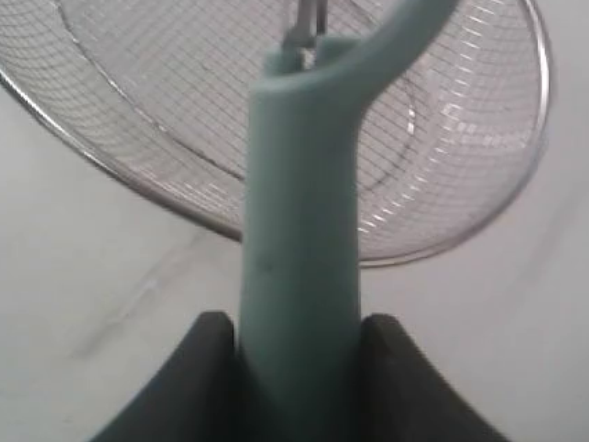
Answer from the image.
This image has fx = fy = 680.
Question: which is deeper the point at (89, 433) or the point at (238, 381)
Answer: the point at (89, 433)

Question: Please report the distance between the lens and the point at (255, 58). A rough figure will do.
Answer: ~355 mm

Question: Taking depth into account, what's the distance between the point at (62, 58) and the point at (438, 260)? A rough figure will do.
Answer: ~211 mm

Question: Find the distance between the point at (62, 58) and the camera. A rough figure will do.
Answer: ~334 mm

Question: How far off is the point at (238, 381) from the point at (107, 94)? A rough figure will do.
Answer: ~257 mm

Question: Guess how far the point at (501, 68) is from the lens. A rough figure will do.
Answer: ~316 mm

